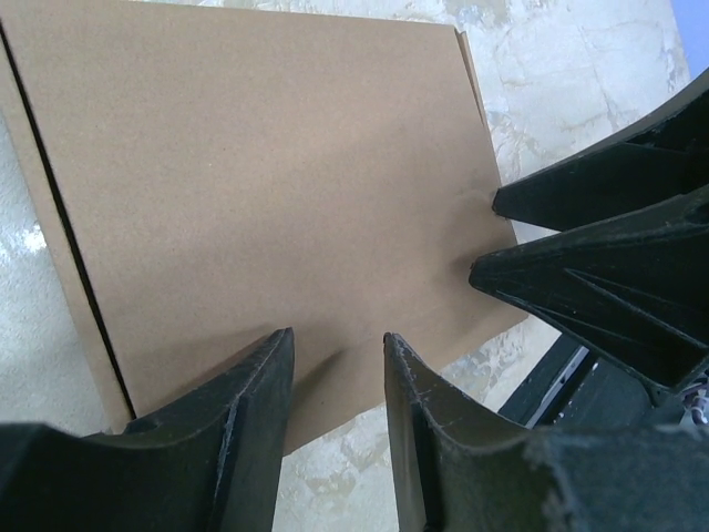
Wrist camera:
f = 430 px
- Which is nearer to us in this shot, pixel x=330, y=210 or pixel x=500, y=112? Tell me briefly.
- Pixel x=330, y=210 is closer to the camera.
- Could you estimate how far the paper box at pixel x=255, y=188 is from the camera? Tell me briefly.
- The camera is 6.0 inches from the paper box at pixel x=255, y=188.
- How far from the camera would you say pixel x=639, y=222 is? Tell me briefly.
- Its depth is about 5.3 inches.
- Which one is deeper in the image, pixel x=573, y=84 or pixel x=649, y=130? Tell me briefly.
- Pixel x=573, y=84, by depth.
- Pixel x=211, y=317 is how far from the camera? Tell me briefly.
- 5.5 inches.
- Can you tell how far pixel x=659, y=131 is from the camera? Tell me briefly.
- Its depth is about 6.8 inches.
